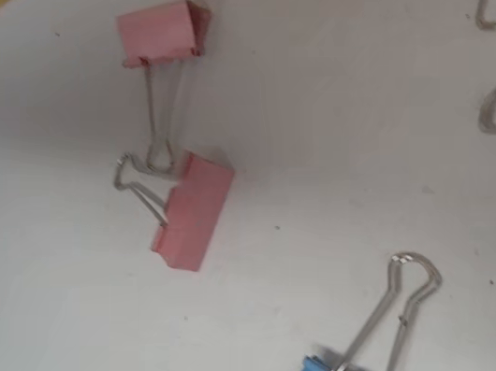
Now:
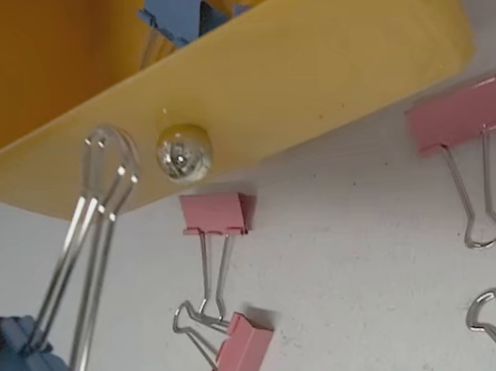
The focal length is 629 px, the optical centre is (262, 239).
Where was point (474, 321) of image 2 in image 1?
[490, 122]
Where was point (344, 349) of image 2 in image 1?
[322, 178]
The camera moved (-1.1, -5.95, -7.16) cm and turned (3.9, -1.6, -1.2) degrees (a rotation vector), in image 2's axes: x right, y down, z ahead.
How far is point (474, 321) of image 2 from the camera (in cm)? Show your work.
In image 1: (490, 122)
Lens distortion: small, but non-square pixels can throw off triangulation
Depth by eye ≈ 30.1 cm
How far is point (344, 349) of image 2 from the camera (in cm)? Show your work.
In image 1: (322, 178)
Lens distortion: small, but non-square pixels can throw off triangulation
Depth by eye ≈ 33.4 cm
